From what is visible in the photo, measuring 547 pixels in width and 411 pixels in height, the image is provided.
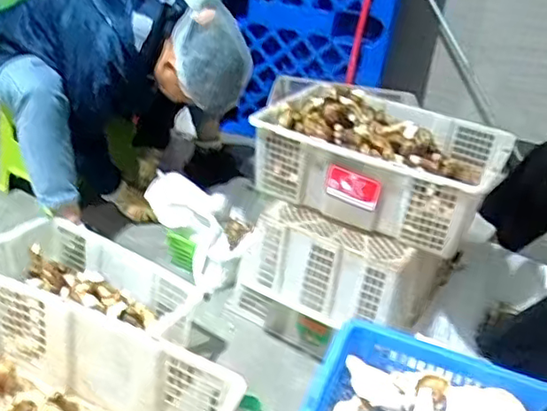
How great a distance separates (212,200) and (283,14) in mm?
906

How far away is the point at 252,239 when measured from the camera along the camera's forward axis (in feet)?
4.612

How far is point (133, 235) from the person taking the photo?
1671mm

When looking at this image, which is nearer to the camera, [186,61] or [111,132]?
[186,61]

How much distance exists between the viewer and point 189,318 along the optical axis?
1.370 metres

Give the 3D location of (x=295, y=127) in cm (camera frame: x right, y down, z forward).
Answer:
(4.6, -16.7, 124.4)

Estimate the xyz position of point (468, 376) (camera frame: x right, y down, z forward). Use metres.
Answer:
(0.328, 0.288, 0.979)

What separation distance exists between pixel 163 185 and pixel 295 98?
1.342 feet

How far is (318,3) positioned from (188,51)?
3.105 ft

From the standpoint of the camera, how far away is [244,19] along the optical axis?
219.4cm

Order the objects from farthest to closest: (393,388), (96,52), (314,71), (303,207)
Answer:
1. (314,71)
2. (96,52)
3. (303,207)
4. (393,388)

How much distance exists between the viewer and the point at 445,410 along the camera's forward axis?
919 millimetres

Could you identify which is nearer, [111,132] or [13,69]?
[13,69]

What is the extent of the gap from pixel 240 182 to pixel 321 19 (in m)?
0.791

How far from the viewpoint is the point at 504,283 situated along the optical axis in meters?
1.418

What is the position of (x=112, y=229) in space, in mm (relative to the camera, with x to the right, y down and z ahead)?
(-453, 69, 1642)

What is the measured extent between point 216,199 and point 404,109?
0.602m

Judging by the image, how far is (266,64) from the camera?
7.128ft

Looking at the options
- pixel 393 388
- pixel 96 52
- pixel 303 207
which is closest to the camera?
pixel 393 388

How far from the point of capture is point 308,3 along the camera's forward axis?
2.111m

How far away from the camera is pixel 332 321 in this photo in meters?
1.146

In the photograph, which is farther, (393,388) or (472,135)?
(472,135)

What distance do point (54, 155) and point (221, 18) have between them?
1.676ft
